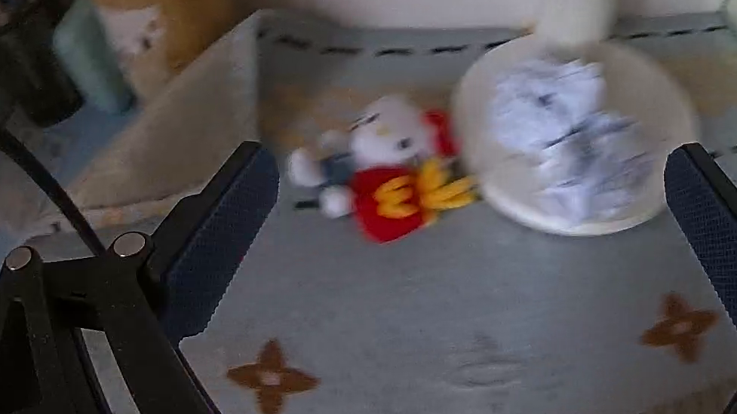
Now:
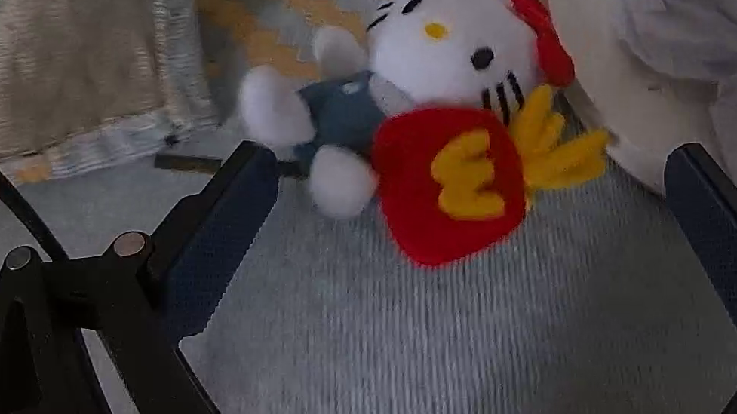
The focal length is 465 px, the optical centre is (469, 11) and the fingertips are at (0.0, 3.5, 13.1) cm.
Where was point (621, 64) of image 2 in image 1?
[491, 145]
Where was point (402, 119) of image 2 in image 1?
[364, 172]
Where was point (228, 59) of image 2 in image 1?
[277, 146]
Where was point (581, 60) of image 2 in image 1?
[467, 143]
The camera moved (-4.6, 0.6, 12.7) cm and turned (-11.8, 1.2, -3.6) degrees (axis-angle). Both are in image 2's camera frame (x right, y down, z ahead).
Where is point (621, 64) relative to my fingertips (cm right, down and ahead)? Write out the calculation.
Same point in image 1: (491, 145)
Lens distortion: small
Without the rotation = (491, 145) rotated by (11.8, -1.2, 3.6) degrees = (475, 47)
Disparity in x = 475 - 621 = -146 px
Pixels from centre = 475 - 469 = 6 px
Depth = (focal length * move right - pixels from centre * move ahead) / disparity = (465 * (-4.6) - 6 * 12.7) / (-146) = (-2139 - 76.2) / (-146) = -2215.2 / (-146) = 15.2 cm
Right of the camera: about 5.2 cm
Down from the camera: about 1.8 cm
Offset = (right, down, depth) - fingertips = (5.2, 1.8, 15.2) - (0.0, 3.5, 13.1) = (5.2, -1.7, 2.1) cm
If I closed now, would that point be between the fingertips? no
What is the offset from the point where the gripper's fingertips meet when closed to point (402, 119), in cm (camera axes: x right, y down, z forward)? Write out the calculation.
Same point in image 1: (364, 172)
Lens distortion: too large to triangulate
Depth: about 10.7 cm
Right of the camera = (x - centre x) * depth / focal length = (402 - 469) * 10.7 / 465 = -1.5 cm
Down from the camera = (y - centre y) * depth / focal length = (119 - 11) * 10.7 / 465 = 2.5 cm
Offset = (right, down, depth) - fingertips = (-1.5, 2.5, 10.7) - (0.0, 3.5, 13.1) = (-1.5, -1.0, -2.4) cm
If I closed now, would that point be between the fingertips? maybe
